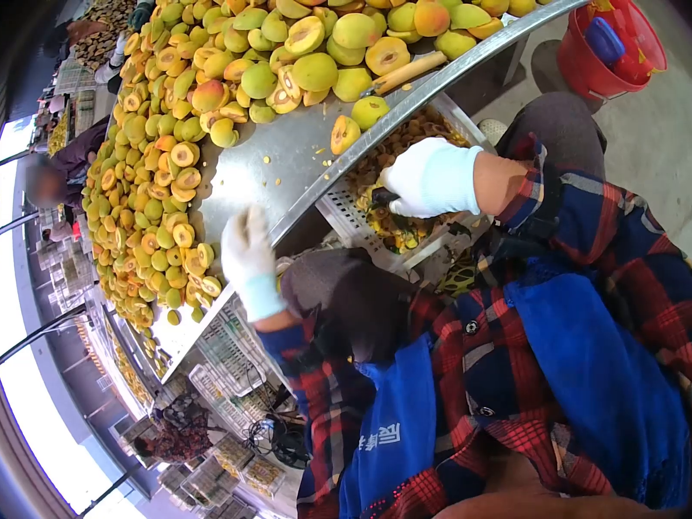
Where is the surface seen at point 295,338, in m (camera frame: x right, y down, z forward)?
(-0.066, 0.102, 0.329)

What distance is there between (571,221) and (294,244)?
90.2 centimetres

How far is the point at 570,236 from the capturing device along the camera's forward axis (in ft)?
0.60

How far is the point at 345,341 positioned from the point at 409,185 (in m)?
0.24

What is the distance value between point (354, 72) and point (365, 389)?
0.45 m

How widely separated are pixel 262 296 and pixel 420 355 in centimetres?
20.0

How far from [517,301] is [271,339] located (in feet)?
0.95

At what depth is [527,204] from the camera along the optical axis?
18.1cm

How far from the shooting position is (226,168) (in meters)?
0.52

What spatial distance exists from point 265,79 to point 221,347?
1179 millimetres

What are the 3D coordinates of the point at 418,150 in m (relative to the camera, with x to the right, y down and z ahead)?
(0.077, -0.119, 0.263)

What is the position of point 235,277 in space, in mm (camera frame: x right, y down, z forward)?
(-146, 23, 328)

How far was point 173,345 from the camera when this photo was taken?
0.95 m

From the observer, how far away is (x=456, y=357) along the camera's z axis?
8.31 inches

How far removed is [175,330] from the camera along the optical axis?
912 millimetres

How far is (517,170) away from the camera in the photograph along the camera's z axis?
0.20 m

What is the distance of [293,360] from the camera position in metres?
0.33

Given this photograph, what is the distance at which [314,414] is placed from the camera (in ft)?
1.02
